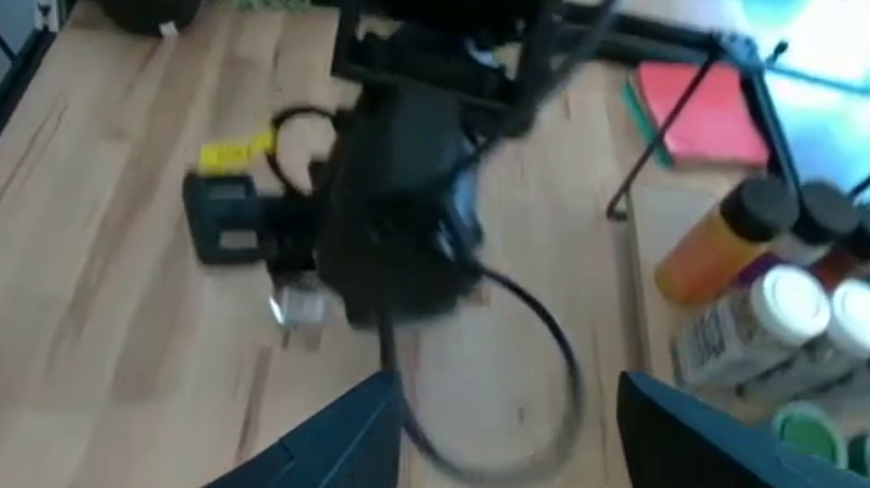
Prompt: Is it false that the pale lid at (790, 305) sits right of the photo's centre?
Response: No

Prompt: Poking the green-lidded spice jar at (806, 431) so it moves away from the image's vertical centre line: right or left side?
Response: Left

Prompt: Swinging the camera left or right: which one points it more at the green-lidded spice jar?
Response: Right

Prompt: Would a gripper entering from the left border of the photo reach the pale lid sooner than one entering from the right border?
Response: No

